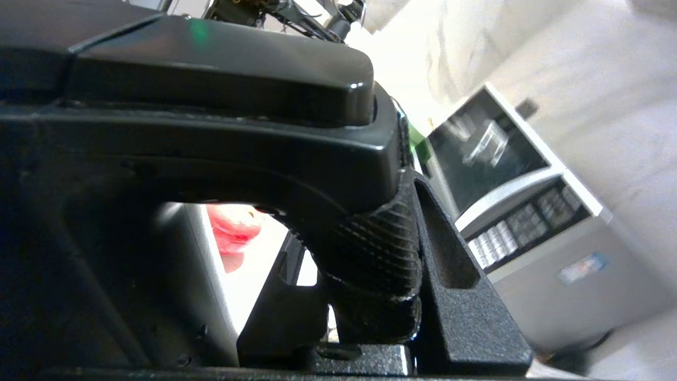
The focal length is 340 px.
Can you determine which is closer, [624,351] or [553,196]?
[553,196]

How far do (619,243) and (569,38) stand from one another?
3.170 feet

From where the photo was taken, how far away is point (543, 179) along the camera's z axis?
57.7cm

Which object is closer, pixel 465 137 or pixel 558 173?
pixel 558 173

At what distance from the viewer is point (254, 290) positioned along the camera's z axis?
0.377 meters

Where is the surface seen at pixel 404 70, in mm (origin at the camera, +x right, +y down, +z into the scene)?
(273, -522, 1463)

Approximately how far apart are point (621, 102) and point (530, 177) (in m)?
0.532

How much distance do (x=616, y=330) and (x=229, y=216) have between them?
804 mm

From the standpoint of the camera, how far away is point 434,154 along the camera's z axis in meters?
0.903

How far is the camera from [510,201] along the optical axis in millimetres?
608

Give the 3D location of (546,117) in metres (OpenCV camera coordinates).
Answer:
(0.654, -0.238, 1.082)

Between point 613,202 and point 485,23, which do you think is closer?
point 613,202

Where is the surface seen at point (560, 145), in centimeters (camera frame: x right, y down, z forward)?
(63.0, -13.3, 97.2)

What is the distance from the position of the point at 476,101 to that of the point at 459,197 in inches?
11.05

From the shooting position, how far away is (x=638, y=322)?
0.660 meters

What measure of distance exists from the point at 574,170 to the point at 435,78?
29.97 inches

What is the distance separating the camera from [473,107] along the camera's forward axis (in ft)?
2.819

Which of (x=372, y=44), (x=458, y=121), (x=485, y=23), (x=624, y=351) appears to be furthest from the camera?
(x=372, y=44)

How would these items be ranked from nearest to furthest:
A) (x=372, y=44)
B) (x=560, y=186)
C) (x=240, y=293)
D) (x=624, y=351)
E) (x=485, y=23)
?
(x=240, y=293), (x=560, y=186), (x=624, y=351), (x=485, y=23), (x=372, y=44)

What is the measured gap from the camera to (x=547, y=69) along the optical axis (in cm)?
118.6

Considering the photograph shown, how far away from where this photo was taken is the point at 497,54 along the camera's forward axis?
4.609ft

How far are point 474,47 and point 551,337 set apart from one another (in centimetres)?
113.3

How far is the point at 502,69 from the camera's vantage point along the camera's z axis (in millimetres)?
1400
